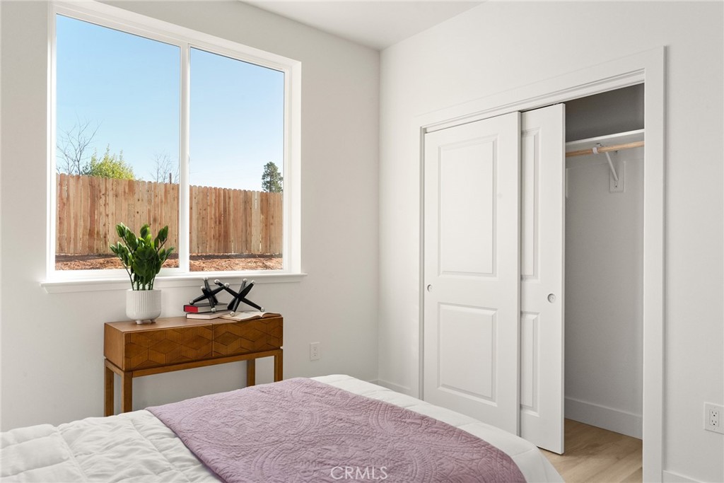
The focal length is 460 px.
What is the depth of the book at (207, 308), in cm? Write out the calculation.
Opposite edges: (183, 309), (226, 306)
Real size ≈ 26.2 cm
Apparent size = √((226 - 183)² + (309 - 306)²) = 43 px
Depth = focal length × real size / apparent size = 460 × 26.2 / 43 = 280.3 cm
